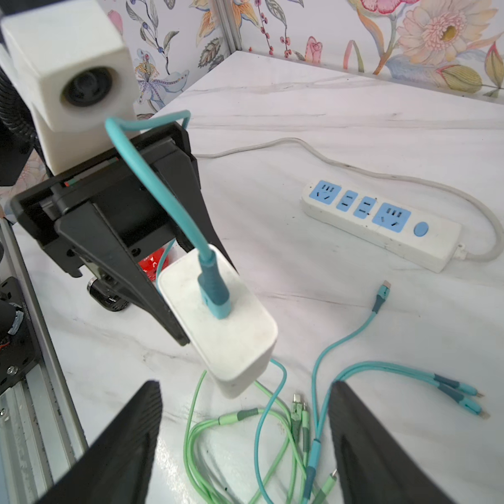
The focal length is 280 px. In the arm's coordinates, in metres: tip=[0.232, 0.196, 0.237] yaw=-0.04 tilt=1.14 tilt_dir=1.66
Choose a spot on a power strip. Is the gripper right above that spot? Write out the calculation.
Power strip: pixel (380, 223)
Going straight down, the gripper lands at: (307, 450)
Offset right in the picture ~ 0.118 m
Offset up in the picture ~ 0.211 m
Picture right, in the arm's axes = (cos(yaw), sin(yaw)) = (cos(-0.04), sin(-0.04)) = (0.999, -0.040)
Picture up, in the arm's axes = (-sin(yaw), cos(yaw)) = (0.040, 0.999)
Move = offset right * picture right + offset up * picture up = 0.118 * (0.999, -0.040) + 0.211 * (0.040, 0.999) = (0.126, 0.206) m
Goal = tip + move = (0.232, 0.196) + (0.126, 0.206) = (0.358, 0.402) m
Length of the move = sqrt(0.126**2 + 0.206**2) = 0.241 m
Lined up (within 0.02 m)? 0.241 >= 0.02, so no
